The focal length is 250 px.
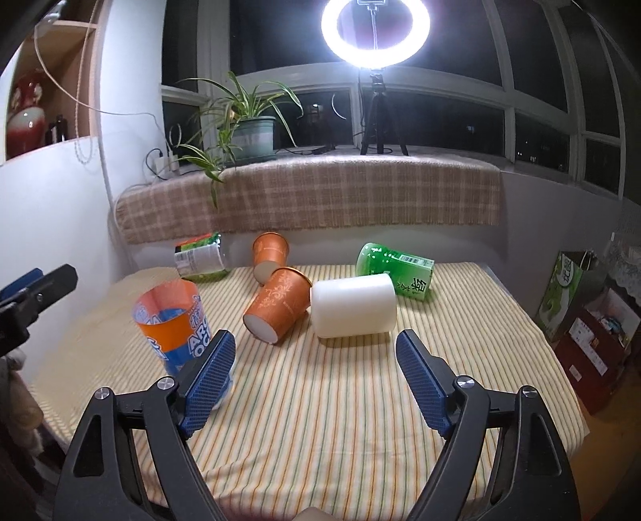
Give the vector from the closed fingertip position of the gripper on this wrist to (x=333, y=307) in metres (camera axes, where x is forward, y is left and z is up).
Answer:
(0.136, -0.018, -0.009)

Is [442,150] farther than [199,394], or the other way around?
[442,150]

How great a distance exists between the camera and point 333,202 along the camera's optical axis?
0.45m

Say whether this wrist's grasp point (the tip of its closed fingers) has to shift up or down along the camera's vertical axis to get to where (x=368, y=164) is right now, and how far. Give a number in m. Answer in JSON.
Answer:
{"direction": "up", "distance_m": 0.217}

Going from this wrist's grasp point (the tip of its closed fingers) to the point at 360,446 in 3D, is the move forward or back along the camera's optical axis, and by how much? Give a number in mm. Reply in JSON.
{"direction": "forward", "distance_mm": 41}

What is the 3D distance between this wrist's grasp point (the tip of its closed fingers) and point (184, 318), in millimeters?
104

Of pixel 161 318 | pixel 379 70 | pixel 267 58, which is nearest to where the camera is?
pixel 161 318

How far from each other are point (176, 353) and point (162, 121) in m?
0.85

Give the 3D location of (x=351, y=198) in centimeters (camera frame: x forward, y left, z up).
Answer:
(43.9, -6.4, 12.4)

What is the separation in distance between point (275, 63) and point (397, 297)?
46.74 inches

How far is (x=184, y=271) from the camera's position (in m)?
0.41

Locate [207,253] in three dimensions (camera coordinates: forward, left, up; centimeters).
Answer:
(40.9, 19.3, 2.3)

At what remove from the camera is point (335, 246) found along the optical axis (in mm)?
487

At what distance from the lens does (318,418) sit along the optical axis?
7.93 inches

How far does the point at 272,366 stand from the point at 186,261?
26.6 cm

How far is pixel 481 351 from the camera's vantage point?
0.786ft

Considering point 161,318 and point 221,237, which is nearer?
point 161,318

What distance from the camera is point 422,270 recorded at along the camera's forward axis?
32.5 cm

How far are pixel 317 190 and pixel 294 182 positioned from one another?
4.4 cm

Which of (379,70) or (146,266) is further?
(146,266)

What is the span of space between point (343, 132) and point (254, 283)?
36.99 inches

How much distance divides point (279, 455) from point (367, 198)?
0.42 m

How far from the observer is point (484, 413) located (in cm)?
5.1

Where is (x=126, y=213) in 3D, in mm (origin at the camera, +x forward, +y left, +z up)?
(481, 483, 135)

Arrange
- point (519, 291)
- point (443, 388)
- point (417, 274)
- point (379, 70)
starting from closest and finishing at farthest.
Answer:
point (443, 388) → point (417, 274) → point (379, 70) → point (519, 291)

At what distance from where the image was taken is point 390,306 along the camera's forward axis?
0.852 feet

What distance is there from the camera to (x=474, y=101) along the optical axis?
871 mm
